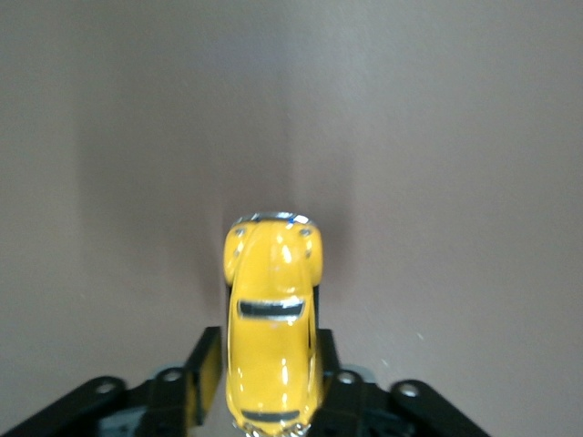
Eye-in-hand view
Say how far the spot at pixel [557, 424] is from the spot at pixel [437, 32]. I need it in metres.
0.211 m
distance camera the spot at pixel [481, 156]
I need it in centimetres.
17.7 cm
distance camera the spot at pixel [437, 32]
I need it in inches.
6.8 in
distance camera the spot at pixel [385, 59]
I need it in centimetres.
17.4 cm
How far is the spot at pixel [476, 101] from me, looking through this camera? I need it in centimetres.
17.6 cm
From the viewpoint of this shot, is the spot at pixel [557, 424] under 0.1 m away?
No
